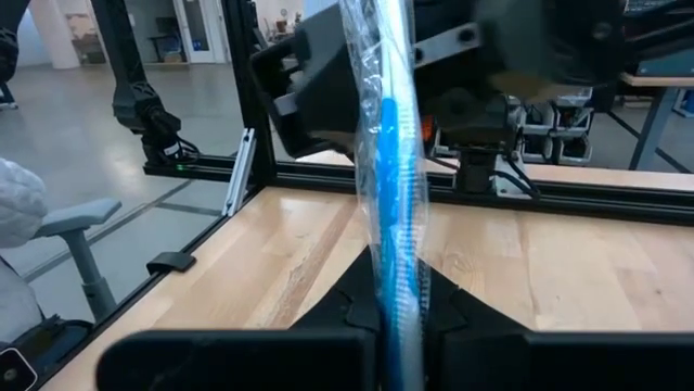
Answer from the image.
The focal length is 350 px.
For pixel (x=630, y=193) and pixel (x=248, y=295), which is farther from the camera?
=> Pixel (x=630, y=193).
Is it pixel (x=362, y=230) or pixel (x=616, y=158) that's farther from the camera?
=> Pixel (x=616, y=158).
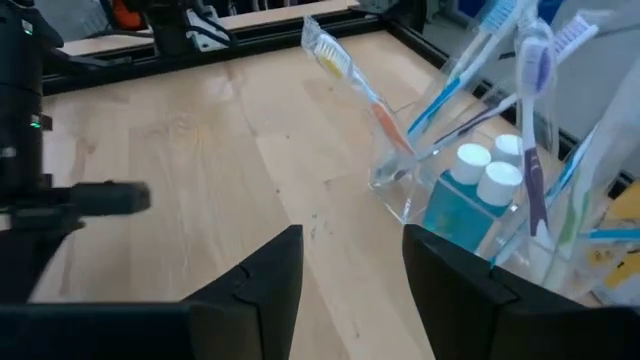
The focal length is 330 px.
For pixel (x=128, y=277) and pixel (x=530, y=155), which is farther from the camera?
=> Pixel (x=128, y=277).
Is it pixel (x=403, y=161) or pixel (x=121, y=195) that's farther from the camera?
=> Pixel (x=403, y=161).
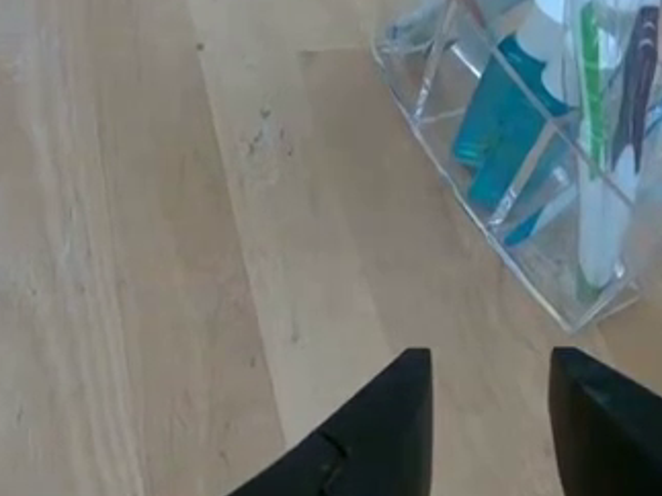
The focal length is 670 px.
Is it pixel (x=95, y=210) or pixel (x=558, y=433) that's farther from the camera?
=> Pixel (x=95, y=210).
